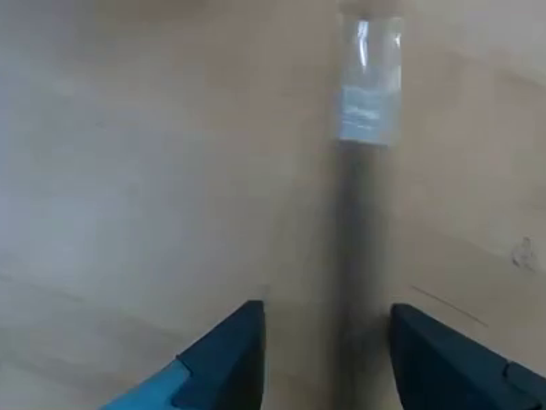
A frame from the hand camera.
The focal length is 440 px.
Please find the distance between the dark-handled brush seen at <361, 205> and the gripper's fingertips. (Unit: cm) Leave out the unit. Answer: 3.1
